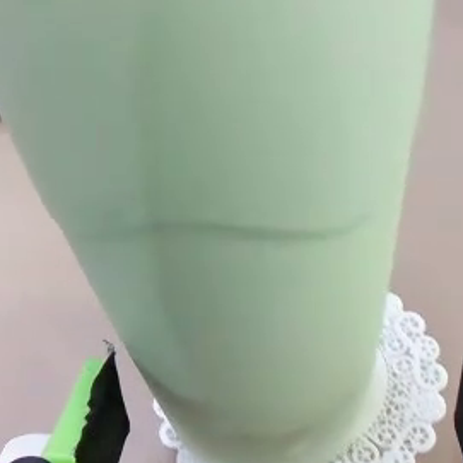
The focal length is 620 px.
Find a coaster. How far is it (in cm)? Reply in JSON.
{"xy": [381, 458], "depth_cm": 17.6}
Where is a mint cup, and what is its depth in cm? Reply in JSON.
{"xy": [199, 23], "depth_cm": 6.8}
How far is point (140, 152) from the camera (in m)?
0.08
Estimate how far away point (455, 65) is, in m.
0.35
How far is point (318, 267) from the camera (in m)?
0.11
